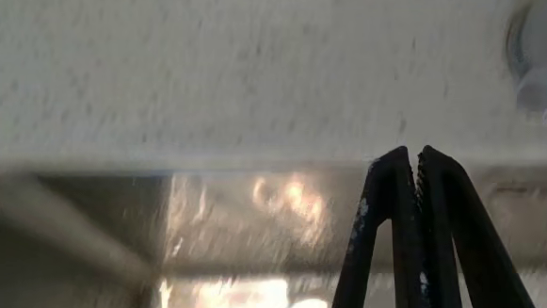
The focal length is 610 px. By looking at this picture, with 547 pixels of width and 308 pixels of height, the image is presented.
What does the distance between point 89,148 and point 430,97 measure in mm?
157

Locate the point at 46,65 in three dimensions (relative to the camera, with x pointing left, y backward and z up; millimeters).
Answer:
(103, -303, 40)

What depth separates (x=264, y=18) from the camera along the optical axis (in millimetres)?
304

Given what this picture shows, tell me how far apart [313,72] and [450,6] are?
75 millimetres

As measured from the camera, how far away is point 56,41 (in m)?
0.306

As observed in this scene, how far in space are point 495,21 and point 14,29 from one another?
0.227 m

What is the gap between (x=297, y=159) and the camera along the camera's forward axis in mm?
278

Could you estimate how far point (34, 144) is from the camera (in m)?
0.290

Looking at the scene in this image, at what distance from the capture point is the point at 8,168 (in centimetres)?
28.7

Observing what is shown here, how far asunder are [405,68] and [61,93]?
159 millimetres

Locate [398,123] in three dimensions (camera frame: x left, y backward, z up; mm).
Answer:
(-59, -282, 14)

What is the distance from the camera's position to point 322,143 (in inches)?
11.08

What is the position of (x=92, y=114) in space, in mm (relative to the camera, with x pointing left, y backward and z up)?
(80, -294, 17)

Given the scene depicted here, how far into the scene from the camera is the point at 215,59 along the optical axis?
0.299 m

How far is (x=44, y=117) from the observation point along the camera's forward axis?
29.5 centimetres

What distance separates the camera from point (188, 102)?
29.3 centimetres

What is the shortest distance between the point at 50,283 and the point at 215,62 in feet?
0.472
